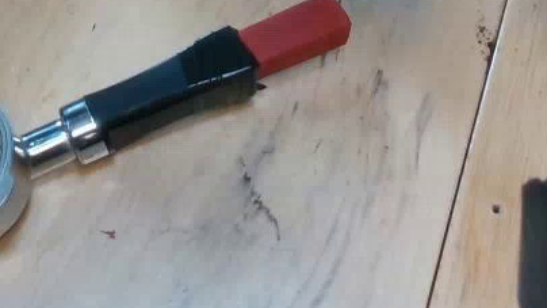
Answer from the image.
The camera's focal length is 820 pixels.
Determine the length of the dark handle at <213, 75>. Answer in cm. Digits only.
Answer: 7.0
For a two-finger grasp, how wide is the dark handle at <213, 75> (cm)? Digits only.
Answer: 2.4
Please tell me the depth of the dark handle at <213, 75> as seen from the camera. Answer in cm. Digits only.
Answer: 33.6
